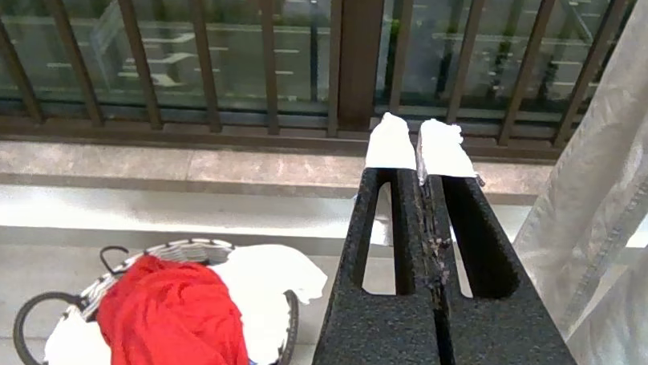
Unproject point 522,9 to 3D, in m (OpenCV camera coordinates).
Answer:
(0.385, -0.335, 0.968)

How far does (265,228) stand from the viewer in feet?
4.487

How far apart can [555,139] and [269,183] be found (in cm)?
67.3

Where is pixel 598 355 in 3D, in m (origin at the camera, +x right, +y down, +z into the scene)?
(0.256, 0.161, 0.473)

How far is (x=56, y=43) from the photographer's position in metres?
1.108

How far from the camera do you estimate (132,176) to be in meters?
1.216

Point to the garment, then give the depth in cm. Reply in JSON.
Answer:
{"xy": [173, 338], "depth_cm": 83.1}

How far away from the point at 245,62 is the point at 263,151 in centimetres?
22.8

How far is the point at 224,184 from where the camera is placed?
1218 millimetres

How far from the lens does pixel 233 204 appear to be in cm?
130.4

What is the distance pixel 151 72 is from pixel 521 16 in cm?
77.7

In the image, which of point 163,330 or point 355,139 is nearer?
point 163,330

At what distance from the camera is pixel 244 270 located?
0.950 metres

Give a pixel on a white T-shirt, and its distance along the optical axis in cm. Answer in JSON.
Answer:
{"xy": [263, 290], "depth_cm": 90.3}

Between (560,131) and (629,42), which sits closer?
(629,42)

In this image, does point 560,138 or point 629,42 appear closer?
point 629,42

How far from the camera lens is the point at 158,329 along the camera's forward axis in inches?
33.05

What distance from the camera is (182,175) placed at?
121.8 cm

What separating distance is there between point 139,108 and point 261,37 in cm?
35.8
